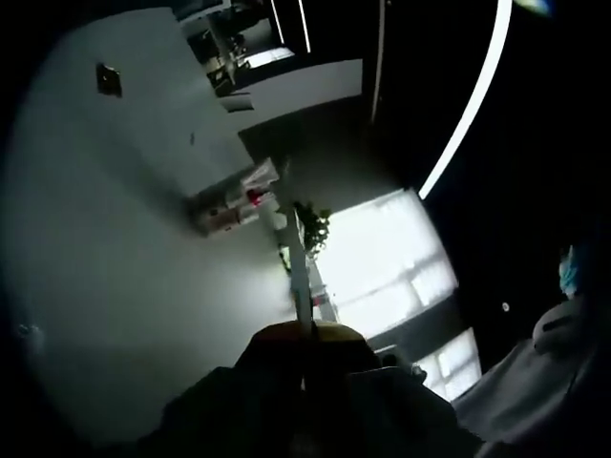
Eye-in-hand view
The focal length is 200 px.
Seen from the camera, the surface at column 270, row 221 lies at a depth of 121.0cm.
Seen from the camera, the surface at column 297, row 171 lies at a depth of 301.4cm.
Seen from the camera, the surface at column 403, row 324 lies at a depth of 223.3cm.
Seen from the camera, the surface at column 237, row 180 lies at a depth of 33.9cm.
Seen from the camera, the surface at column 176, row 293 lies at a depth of 22.9cm.
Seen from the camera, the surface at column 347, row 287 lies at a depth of 249.8cm.
